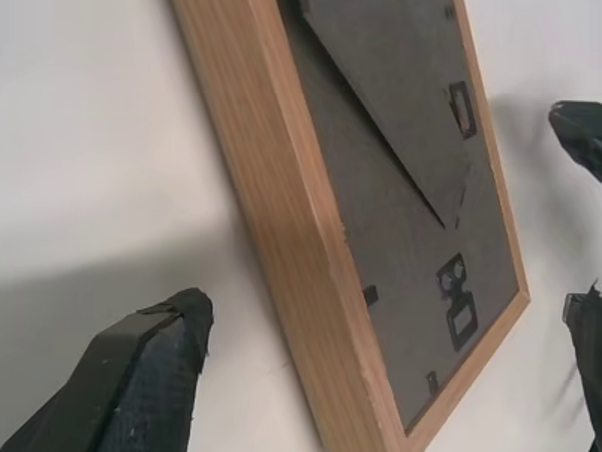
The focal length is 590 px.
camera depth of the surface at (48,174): 104 millimeters
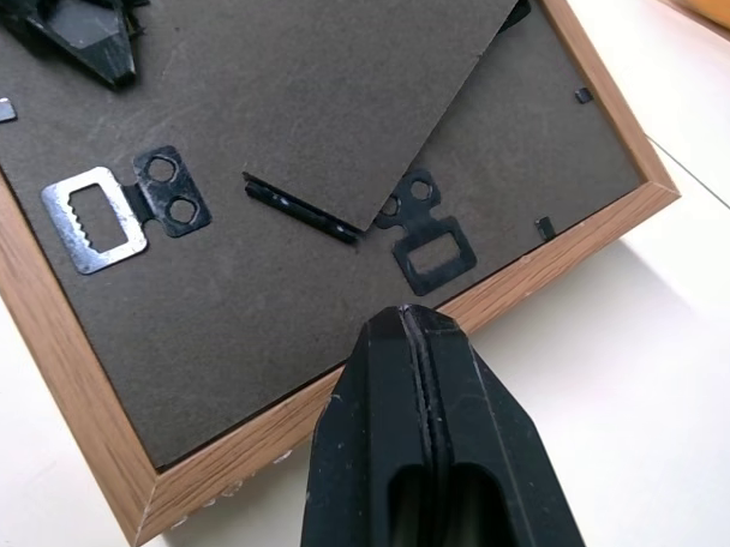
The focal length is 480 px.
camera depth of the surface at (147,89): 112 millimeters
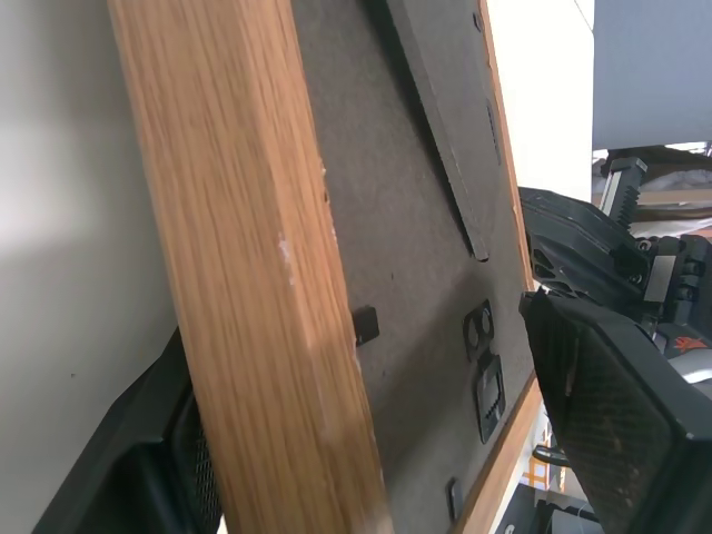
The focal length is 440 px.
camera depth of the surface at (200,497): 66 millimeters
